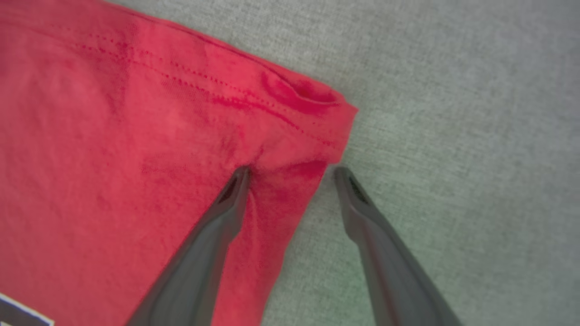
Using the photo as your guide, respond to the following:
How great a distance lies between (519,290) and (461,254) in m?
0.038

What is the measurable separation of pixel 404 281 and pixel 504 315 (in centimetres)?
9.3

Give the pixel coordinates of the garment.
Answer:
[135, 136]

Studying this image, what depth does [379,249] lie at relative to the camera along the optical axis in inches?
2.69

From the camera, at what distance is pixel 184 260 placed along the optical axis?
0.063 m

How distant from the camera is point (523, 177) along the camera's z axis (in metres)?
0.090

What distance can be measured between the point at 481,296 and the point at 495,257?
2.1 centimetres

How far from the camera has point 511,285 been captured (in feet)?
0.322

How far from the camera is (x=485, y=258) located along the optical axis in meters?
0.099

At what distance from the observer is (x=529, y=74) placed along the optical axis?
0.086 metres

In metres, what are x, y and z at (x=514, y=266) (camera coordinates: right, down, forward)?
(0.106, 0.050, 0.097)

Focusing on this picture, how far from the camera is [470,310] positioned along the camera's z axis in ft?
0.335

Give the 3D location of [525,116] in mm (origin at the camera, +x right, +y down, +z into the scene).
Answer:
(99, -18, 87)

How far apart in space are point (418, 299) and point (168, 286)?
0.067 meters

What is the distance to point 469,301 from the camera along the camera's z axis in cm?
10.1
